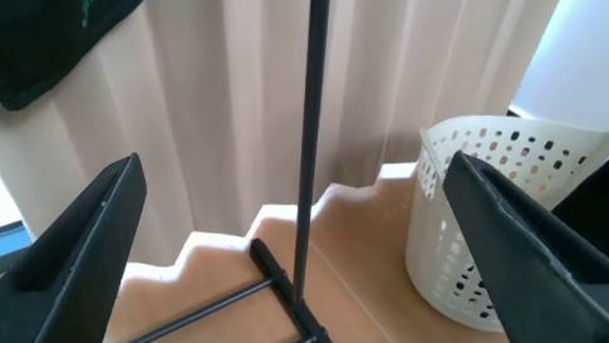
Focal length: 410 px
In this photo, does point (250, 272) lie less than 2m from the point the shot was taken from? Yes
What distance is point (151, 256) from the camera at? ~0.93m
Are the camera and point (271, 88) separated by more than 0.42m? Yes
depth of point (258, 153) ~0.97m
Camera distance of point (312, 326)? ~0.87m
Which is the more distant of point (565, 9) and point (475, 323)? Point (565, 9)
